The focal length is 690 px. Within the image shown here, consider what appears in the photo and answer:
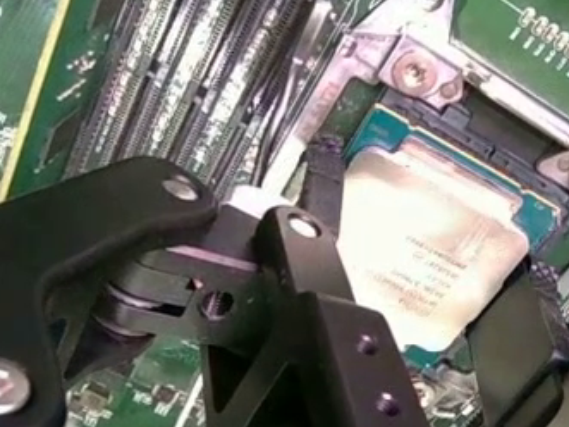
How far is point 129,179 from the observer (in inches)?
4.09

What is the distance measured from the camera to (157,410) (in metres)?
0.196

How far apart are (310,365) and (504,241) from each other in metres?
0.075

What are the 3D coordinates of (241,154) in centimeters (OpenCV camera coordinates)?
(-0.9, -1.2, 15.1)

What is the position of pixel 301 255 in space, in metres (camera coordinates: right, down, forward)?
(0.003, 0.006, 0.101)

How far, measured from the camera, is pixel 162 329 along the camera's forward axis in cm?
10.4

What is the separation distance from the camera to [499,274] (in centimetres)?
14.4

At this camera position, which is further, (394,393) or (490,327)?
(490,327)

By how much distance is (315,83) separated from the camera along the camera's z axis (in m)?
0.141

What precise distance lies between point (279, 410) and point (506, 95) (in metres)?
0.079

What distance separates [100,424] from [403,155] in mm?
126

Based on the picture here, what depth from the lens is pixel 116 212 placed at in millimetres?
95

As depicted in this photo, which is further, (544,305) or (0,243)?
(544,305)

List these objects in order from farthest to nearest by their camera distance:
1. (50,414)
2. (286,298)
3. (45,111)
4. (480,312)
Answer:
(480,312), (45,111), (286,298), (50,414)

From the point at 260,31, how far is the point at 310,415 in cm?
8.4

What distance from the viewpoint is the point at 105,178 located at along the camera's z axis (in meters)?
0.102

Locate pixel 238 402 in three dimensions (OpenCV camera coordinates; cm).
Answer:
(-0.7, 2.7, 9.7)

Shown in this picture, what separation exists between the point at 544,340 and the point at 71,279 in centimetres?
8.6

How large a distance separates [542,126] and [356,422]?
0.084 m

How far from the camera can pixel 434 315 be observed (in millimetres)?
152

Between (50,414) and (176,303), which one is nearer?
(50,414)

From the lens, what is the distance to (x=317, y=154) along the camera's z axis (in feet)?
0.447

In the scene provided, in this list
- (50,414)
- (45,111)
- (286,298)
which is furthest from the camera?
(45,111)
